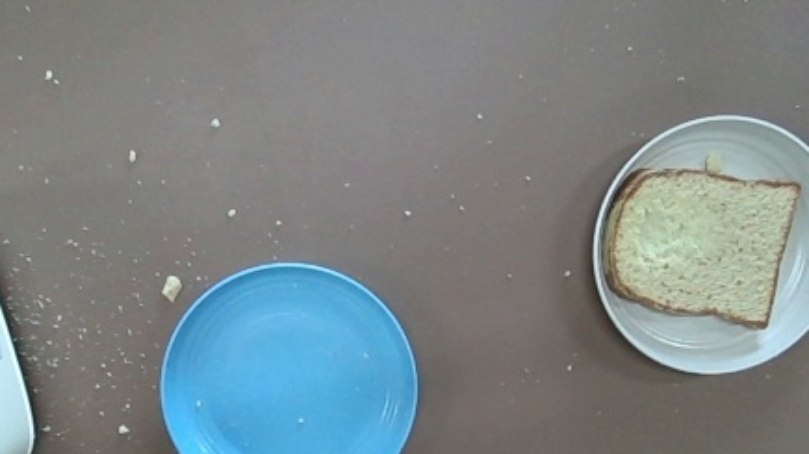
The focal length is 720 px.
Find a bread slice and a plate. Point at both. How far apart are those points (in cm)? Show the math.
Bread slice: at (696, 238), depth ≈ 55.0 cm
Plate: at (757, 149), depth ≈ 54.9 cm
Difference in the image plane ≈ 8.4 cm
Depth difference = 55.0 − 54.9 = 0.1 cm
Total distance = √(difference in the image plane² + depth difference²) = √(8.4² + 0.1²) = 8.4 cm
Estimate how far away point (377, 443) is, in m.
0.571
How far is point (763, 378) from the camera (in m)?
0.585
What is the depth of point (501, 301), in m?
0.573
